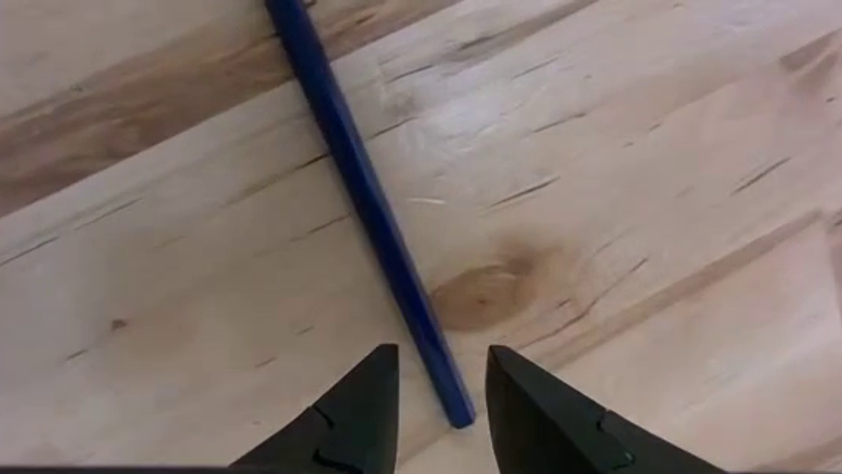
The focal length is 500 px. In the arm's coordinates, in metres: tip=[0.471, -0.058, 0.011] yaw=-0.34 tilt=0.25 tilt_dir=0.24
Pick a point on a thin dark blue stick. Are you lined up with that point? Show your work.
Thin dark blue stick: pixel (406, 296)
Where the gripper would land: (430, 345)
Error right in the picture ≈ -0.007 m
Error up in the picture ≈ 0.013 m
Picture right, in the arm's axes = (cos(yaw), sin(yaw)) = (cos(-0.34), sin(-0.34)) = (0.943, -0.333)
Picture up, in the arm's axes = (-sin(yaw), cos(yaw)) = (0.333, 0.943)
Move = error right * picture right + error up * picture up = -0.007 * (0.943, -0.333) + 0.013 * (0.333, 0.943) = (-0.002, 0.015) m
New position = tip + move = (0.471, -0.058) + (-0.002, 0.015) = (0.469, -0.043) m
Length of the move = sqrt((-0.002)^2 + 0.015^2) = 0.015 m
Lined up (within 0.02 m)? 0.015 < 0.02, so yes
